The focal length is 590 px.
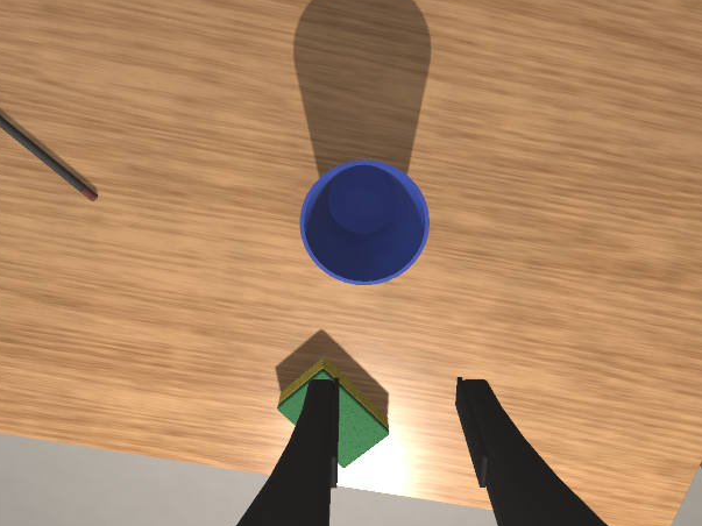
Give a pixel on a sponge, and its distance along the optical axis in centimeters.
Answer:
(354, 412), 52.9 centimeters

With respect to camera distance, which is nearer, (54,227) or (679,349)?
(54,227)

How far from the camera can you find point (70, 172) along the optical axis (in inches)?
18.99

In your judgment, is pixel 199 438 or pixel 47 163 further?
pixel 199 438

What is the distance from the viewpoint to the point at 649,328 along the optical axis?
53.0 centimetres

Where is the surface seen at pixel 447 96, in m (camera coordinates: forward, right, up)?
(0.463, 0.075, 0.130)

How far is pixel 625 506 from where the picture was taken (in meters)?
0.597

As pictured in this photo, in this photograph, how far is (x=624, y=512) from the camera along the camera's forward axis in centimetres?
60.0

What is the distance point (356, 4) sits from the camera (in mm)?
442

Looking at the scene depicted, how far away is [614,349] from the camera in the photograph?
1.762 ft

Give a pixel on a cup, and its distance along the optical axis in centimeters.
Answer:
(364, 222), 49.4 centimeters

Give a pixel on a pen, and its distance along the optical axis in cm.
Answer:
(39, 151), 47.4 cm

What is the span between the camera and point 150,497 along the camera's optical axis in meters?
1.628

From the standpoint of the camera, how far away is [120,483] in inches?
63.50

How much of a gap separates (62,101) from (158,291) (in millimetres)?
170

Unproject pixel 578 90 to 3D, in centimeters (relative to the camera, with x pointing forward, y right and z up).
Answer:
(46.1, 17.6, 13.4)

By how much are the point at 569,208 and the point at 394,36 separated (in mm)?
200

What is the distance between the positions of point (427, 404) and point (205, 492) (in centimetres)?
126.5

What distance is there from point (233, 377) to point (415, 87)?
0.991ft

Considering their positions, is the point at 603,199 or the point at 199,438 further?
the point at 199,438
